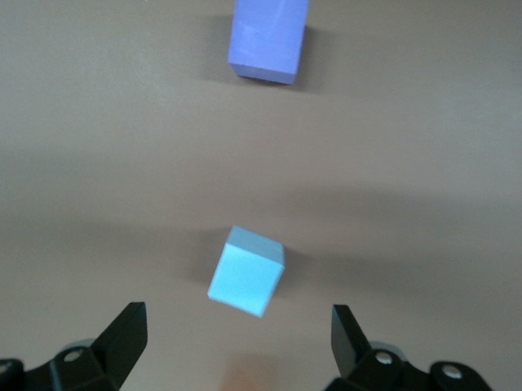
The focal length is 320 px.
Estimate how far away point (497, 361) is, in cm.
38.6
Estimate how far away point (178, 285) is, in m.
0.38
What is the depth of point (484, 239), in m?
0.36
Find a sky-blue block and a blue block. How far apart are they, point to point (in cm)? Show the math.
Sky-blue block: pixel (250, 266), depth: about 30.7 cm
Blue block: pixel (267, 26), depth: about 26.4 cm
Difference across the image: about 21.3 cm
Depth difference = 30.7 - 26.4 = 4.3 cm
Total distance = sqrt(difference across the image^2 + depth difference^2) = sqrt(21.3^2 + 4.3^2) = 21.7 cm
